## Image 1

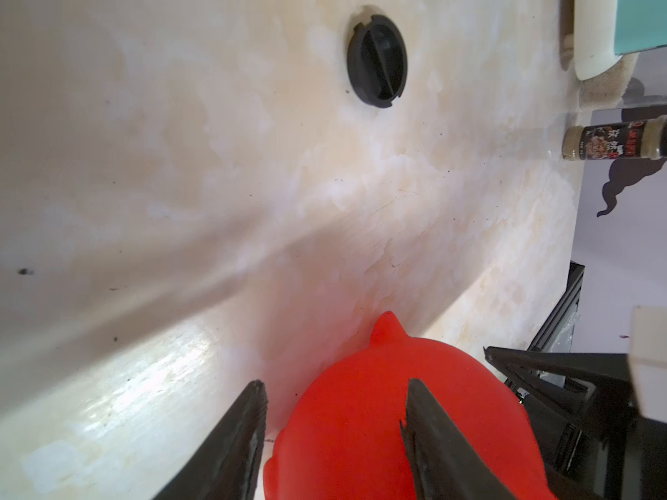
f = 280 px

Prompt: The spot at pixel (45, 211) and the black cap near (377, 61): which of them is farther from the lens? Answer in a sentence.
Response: Checking the spot at pixel (45, 211) against the black cap near (377, 61), the farther from the camera turns out to be the black cap near (377, 61).

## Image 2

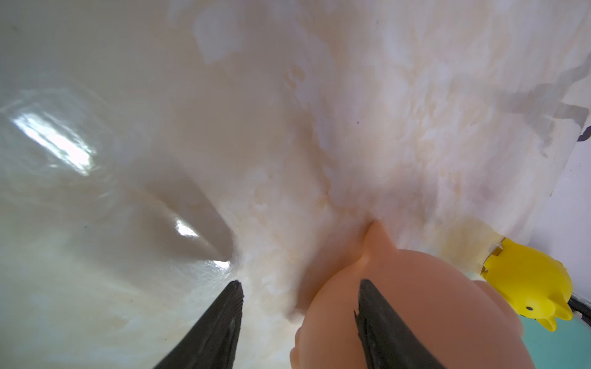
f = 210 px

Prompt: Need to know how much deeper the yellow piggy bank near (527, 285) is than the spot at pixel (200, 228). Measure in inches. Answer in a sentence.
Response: Relative to the camera, the yellow piggy bank near (527, 285) is deeper than the spot at pixel (200, 228) by 10.1 in.

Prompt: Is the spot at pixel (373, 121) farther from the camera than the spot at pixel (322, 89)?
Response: yep

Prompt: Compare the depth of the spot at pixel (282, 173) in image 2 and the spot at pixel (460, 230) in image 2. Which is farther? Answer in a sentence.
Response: Checking the spot at pixel (282, 173) in image 2 against the spot at pixel (460, 230) in image 2, the farther from the camera turns out to be the spot at pixel (460, 230) in image 2.

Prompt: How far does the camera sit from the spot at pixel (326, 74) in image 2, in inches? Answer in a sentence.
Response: The camera's distance to the spot at pixel (326, 74) in image 2 comes out to 3.4 in.

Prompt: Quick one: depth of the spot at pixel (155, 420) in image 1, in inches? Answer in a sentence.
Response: By my estimate, the spot at pixel (155, 420) in image 1 is 4.5 in from the camera.

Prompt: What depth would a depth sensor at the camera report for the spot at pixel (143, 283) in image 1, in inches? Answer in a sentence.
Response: By my estimate, the spot at pixel (143, 283) in image 1 is 3.9 in from the camera.

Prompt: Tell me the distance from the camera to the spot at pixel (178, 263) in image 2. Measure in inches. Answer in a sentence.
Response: The spot at pixel (178, 263) in image 2 appears at a camera distance of 3.5 in.

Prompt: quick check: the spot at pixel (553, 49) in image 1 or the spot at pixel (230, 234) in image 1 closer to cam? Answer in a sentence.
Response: Looking at the spot at pixel (553, 49) in image 1 and the spot at pixel (230, 234) in image 1, the camera sits closer to the spot at pixel (230, 234) in image 1.

